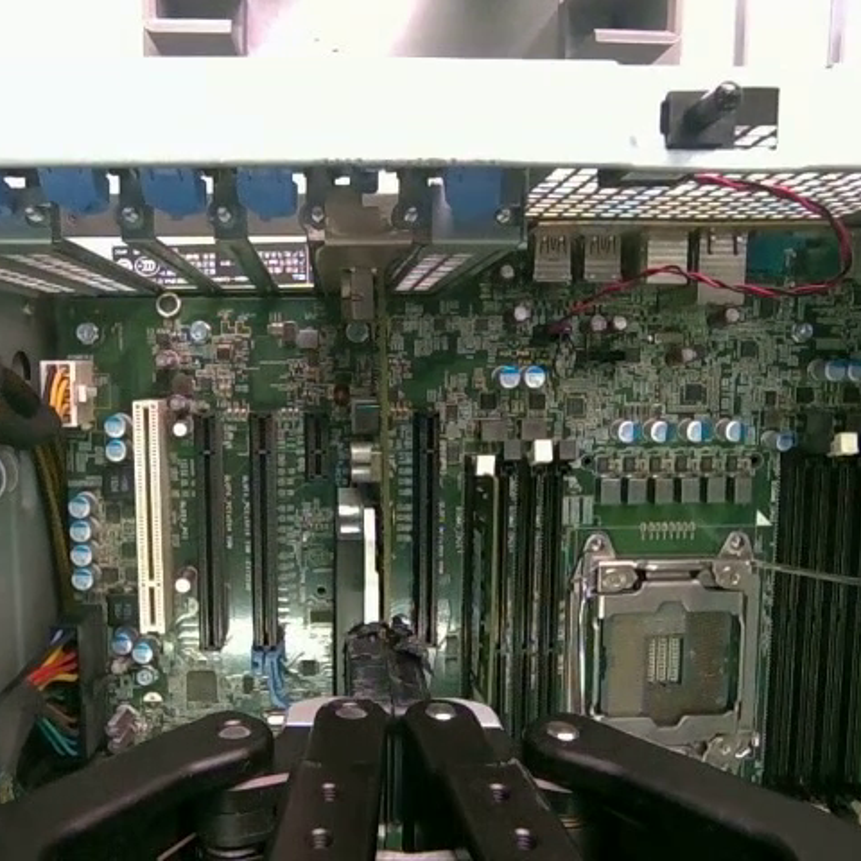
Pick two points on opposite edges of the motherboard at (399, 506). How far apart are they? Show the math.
Physical span ≈ 27.5 cm
Edges: (70, 506), (790, 506)
Apparent span = 790 − 70 = 720 px
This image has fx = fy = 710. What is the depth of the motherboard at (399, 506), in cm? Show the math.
Distance = focal length × physical span / apparent span = 710 × 27.5 / 720 = 27.1 cm
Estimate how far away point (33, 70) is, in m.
0.110
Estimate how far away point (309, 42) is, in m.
0.268
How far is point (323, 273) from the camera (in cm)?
20.2
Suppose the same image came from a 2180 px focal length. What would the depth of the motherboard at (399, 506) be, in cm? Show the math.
Distance = focal length × physical span / apparent span = 2180 × 27.5 / 720 = 83.3 cm
